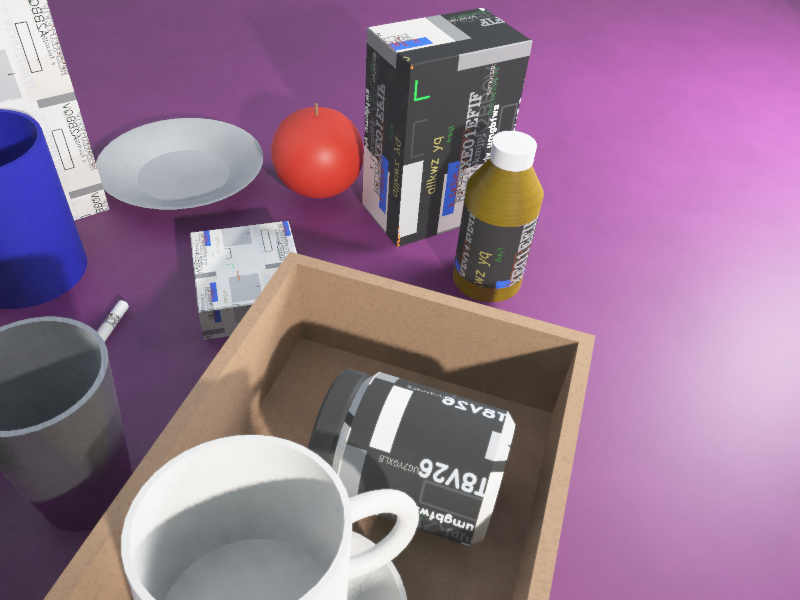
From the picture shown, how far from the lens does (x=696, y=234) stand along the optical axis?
1.990ft

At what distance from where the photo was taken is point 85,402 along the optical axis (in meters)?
0.311

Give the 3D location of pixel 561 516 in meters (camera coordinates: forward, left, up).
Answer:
(0.322, -0.077, -0.103)

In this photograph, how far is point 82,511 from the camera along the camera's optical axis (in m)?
0.364

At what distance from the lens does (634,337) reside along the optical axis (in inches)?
20.16

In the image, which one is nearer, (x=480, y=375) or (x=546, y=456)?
(x=546, y=456)

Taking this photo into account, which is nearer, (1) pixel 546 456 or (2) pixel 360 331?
(1) pixel 546 456

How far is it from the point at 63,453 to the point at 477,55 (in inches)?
14.19

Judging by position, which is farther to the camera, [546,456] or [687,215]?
[687,215]

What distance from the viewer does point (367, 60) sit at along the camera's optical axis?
1.670 feet

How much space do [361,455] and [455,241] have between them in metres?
0.273

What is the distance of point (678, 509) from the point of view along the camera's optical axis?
412 mm

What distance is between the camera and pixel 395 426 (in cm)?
35.0

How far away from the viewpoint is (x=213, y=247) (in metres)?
0.511

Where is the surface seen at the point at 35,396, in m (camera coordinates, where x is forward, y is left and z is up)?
(0.368, 0.198, -0.052)

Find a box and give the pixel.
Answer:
(435,115)

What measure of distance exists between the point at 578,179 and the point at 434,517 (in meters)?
0.415

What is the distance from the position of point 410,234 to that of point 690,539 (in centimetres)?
30.3
